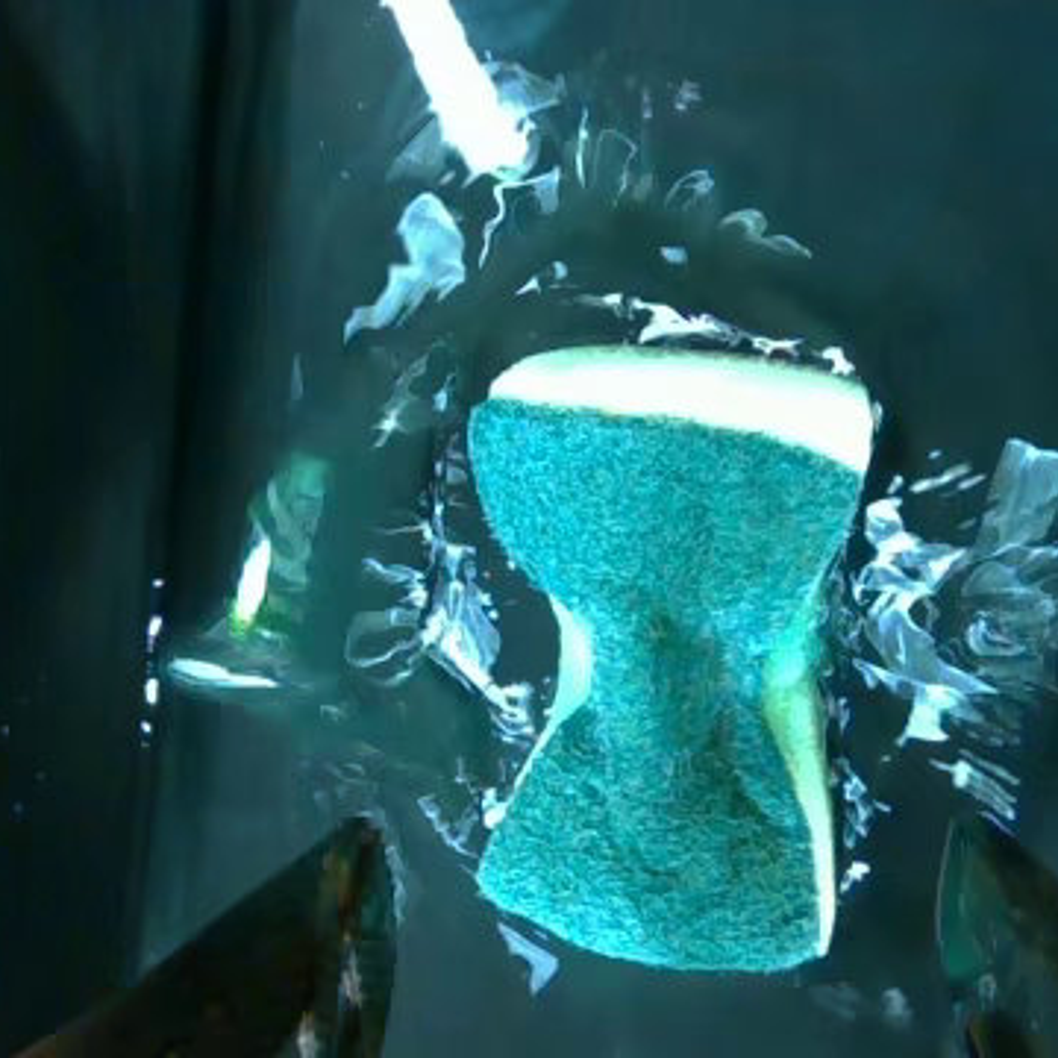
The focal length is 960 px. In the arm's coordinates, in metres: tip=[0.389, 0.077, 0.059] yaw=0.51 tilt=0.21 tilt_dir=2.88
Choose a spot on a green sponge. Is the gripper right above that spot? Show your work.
Green sponge: at (671, 465)
Where the gripper would land: (707, 683)
Gap right in the image ≈ -0.005 m
Gap up in the image ≈ 0.032 m
Image right, in the arm's axes = (cos(yaw), sin(yaw)) = (cos(0.51), sin(0.51)) = (0.873, 0.488)
Image up, in the arm's axes = (-sin(yaw), cos(yaw)) = (-0.488, 0.873)
Move = gap right * image right + gap up * image up = -0.005 * (0.873, 0.488) + 0.032 * (-0.488, 0.873) = (-0.020, 0.025) m
Goal = tip + move = (0.389, 0.077) + (-0.020, 0.025) = (0.369, 0.102) m
Length of the move = sqrt((-0.020)^2 + 0.025^2) = 0.032 m
Lined up (within 0.02 m)? 0.032 >= 0.02, so no
